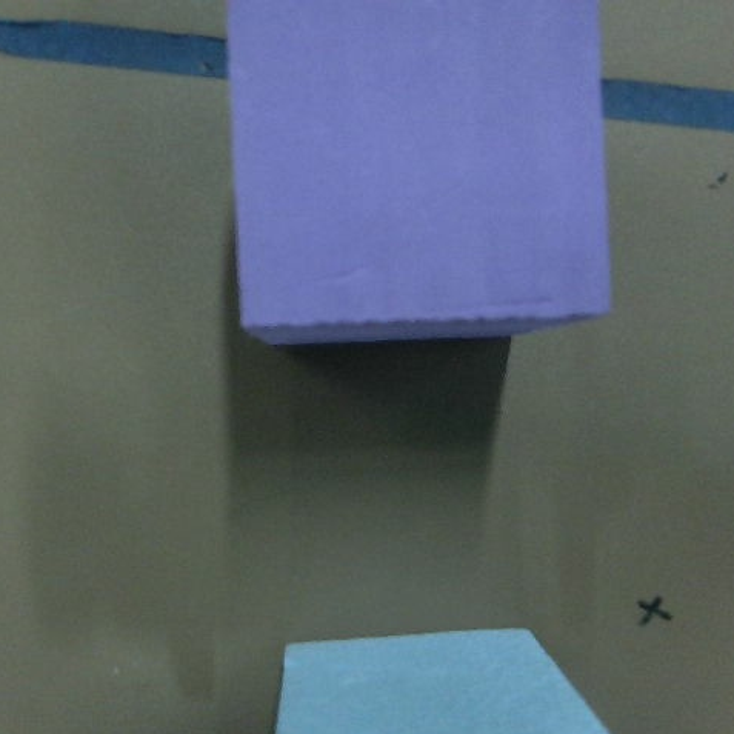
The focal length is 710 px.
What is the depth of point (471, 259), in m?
0.116
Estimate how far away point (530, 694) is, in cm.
13.9
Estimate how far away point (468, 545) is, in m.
0.176
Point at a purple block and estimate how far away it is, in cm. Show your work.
Location: (419, 154)
Opposite edges: (236, 173), (604, 159)
Apparent span = √((604 - 236)² + (173 - 159)²) = 368 px
True span ≈ 6.0 cm
Depth = focal length × true span / apparent span = 710 × 6.0 / 368 = 11.6 cm
